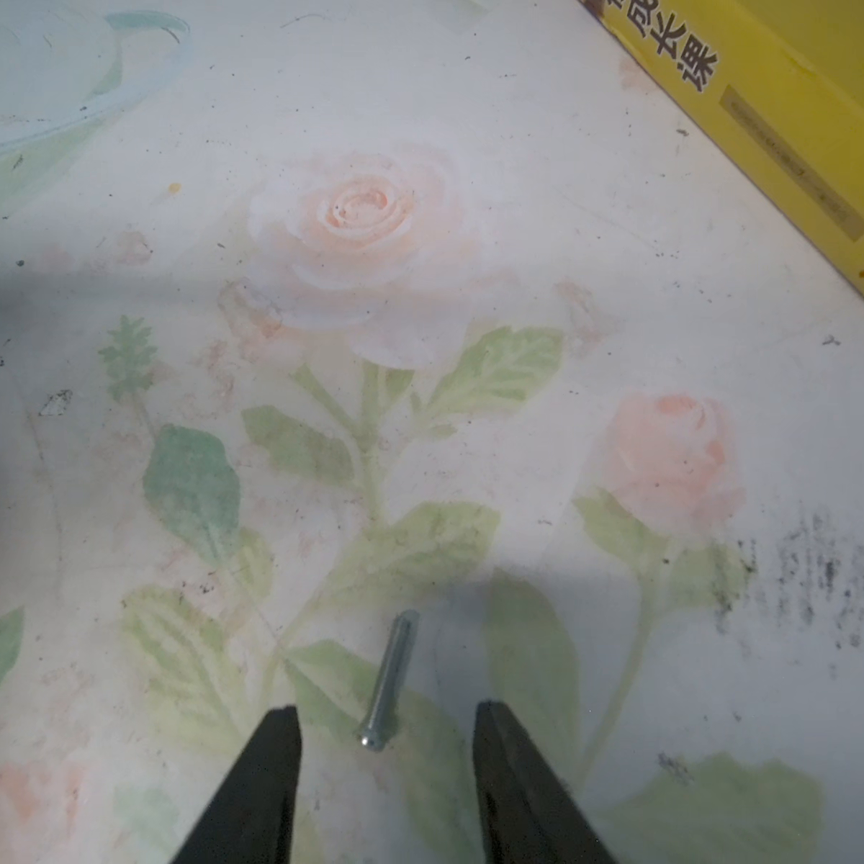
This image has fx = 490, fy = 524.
As the gripper's camera sees it, which way, up or down, to aim at the screw located at (378, 727)?
Options: up | down
down
With 0.016 metres more along my pointing direction, would I still be short of the screw located at (378, 727)?
Options: No | Yes
Yes
